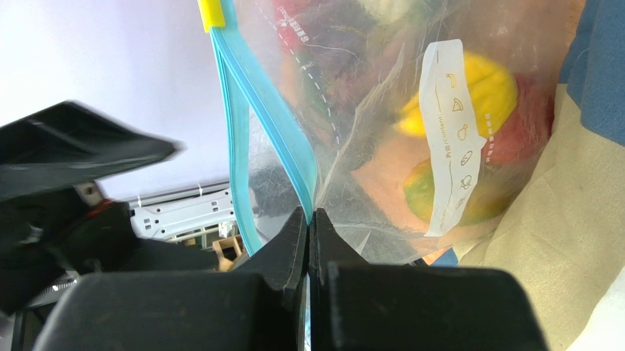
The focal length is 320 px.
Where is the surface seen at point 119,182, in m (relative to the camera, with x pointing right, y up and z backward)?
(-0.490, -0.019, -0.790)

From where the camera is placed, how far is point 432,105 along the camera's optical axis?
190 mm

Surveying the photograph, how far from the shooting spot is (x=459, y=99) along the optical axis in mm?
191

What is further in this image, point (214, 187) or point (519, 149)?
point (214, 187)

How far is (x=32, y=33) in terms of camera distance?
0.535 m

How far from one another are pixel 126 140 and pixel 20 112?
63.6cm

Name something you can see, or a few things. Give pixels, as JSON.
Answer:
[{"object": "clear floppy zip-top bag", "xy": [367, 110]}]

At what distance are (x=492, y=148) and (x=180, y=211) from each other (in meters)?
0.460

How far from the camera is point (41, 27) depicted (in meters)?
0.536

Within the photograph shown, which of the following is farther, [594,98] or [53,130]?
[53,130]

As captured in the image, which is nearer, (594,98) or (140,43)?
(594,98)

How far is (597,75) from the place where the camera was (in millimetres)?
152

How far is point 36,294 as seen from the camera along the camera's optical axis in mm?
203

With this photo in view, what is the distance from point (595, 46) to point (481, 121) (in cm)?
6.2

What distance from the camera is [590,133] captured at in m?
0.153

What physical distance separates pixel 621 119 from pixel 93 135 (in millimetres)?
266

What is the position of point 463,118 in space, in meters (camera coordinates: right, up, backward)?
(0.093, 0.035, -0.194)

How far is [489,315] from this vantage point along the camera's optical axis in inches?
1.22
